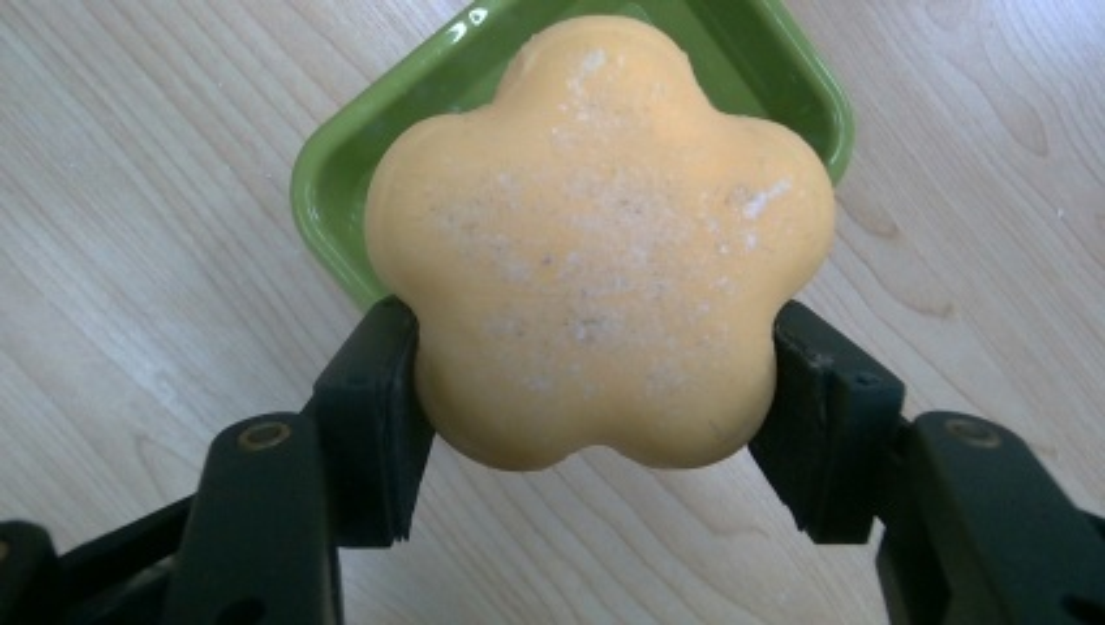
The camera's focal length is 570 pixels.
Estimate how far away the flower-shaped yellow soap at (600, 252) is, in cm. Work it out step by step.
Real span ≈ 5.6 cm
Edge pixels: (455, 446), (710, 107)
Span in the image = √((710 − 455)² + (446 − 107)²) = 424 px
Distance = focal length × real span / span in the image = 570 × 5.6 / 424 = 7.5 cm
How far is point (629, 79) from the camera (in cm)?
6.8
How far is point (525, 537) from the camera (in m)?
0.181
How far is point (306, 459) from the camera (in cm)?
6.2
